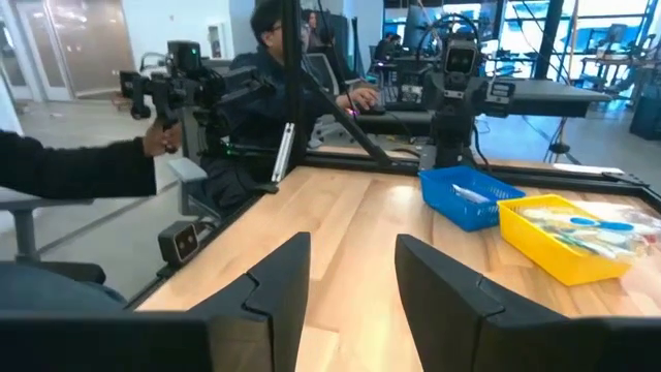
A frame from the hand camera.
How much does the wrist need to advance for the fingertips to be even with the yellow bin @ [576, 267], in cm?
Approx. 24.3 centimeters.
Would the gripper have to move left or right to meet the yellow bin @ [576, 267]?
Right.
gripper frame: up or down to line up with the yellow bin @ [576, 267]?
Down.
